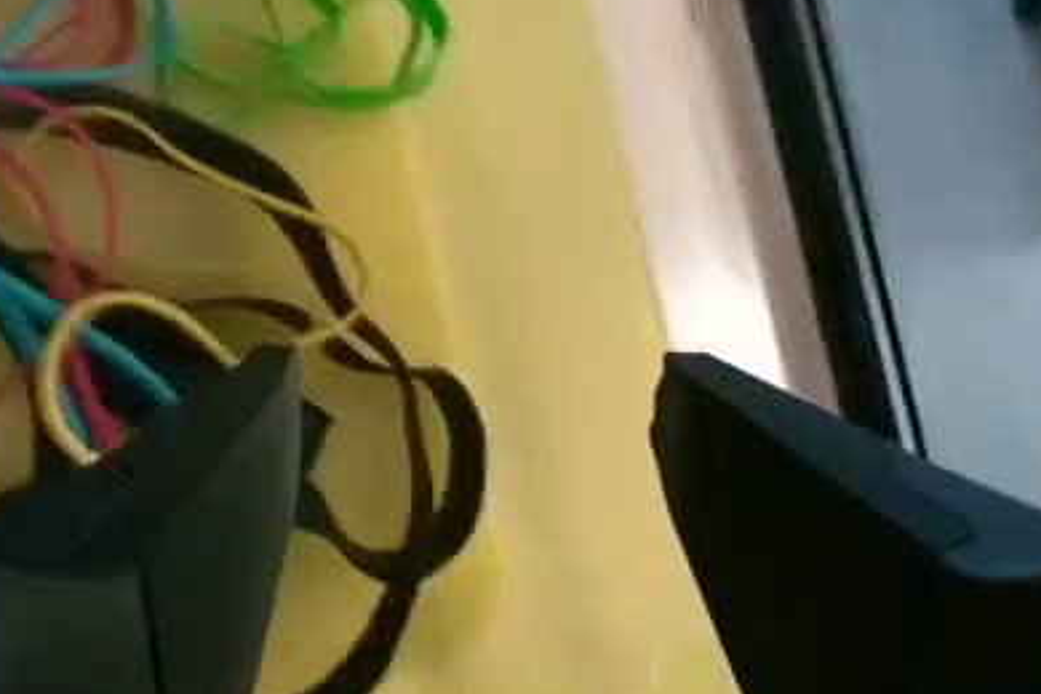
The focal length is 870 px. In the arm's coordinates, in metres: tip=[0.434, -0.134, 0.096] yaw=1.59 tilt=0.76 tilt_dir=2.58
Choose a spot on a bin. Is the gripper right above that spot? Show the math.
Bin: pixel (476, 185)
Spot straight below the gripper: (243, 406)
Error right in the image ≈ 0.061 m
Error up in the image ≈ 0.061 m
Image right, in the arm's axes = (cos(yaw), sin(yaw)) = (cos(1.59), sin(1.59)) = (-0.019, 1.000)
Image up, in the arm's axes = (-sin(yaw), cos(yaw)) = (-1.000, -0.019)
Move = error right × image right + error up × image up = 0.061 × (-0.019, 1.000) + 0.061 × (-1.000, -0.019) = (-0.062, 0.060) m
New position = tip + move = (0.434, -0.134) + (-0.062, 0.060) = (0.372, -0.074) m
Distance to move = √((-0.062)² + 0.060²) = 0.086 m
Lined up (within 0.02 m)? 0.086 ≥ 0.02, so no
